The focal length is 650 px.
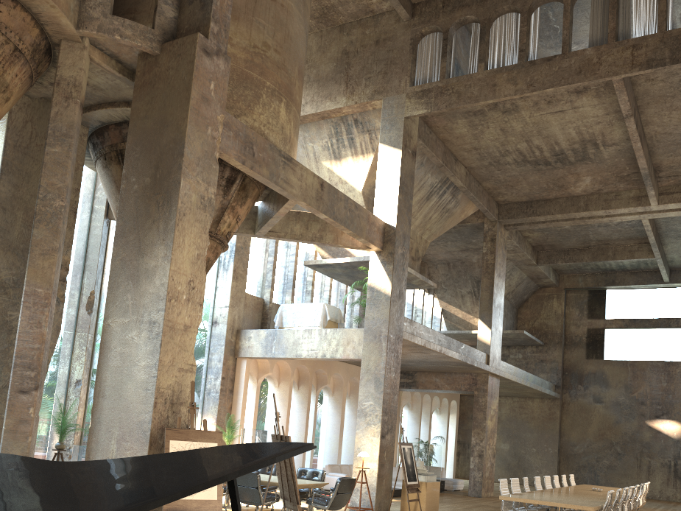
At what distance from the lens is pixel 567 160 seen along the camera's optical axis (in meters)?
17.8

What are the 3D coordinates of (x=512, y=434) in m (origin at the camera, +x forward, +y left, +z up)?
(27.80, -7.67, -7.91)

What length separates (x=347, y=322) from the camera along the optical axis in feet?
208

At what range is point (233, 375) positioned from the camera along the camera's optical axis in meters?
16.3

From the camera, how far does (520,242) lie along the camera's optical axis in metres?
23.8

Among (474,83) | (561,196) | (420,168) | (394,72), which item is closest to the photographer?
(474,83)

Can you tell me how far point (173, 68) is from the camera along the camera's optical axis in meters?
8.78

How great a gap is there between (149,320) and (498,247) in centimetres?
1534

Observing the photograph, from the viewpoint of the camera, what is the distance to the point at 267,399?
5453 centimetres

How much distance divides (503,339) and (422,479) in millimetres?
21805

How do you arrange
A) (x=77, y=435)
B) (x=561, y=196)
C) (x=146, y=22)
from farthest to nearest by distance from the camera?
(x=561, y=196), (x=77, y=435), (x=146, y=22)

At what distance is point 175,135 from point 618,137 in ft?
39.3

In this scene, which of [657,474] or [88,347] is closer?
[88,347]

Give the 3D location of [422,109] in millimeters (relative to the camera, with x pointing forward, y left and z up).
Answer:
(14992, -1824, 3202)

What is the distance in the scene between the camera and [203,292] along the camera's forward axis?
327 inches

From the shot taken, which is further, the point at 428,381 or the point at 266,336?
the point at 428,381

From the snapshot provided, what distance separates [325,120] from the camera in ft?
55.5

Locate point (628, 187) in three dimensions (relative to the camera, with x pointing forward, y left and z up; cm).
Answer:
(1913, -837, 195)

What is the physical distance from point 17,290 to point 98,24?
405 centimetres

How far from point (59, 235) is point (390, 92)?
9336mm

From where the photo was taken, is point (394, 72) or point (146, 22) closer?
point (146, 22)

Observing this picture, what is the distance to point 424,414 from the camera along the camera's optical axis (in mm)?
25895

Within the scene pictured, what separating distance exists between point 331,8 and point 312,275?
716cm
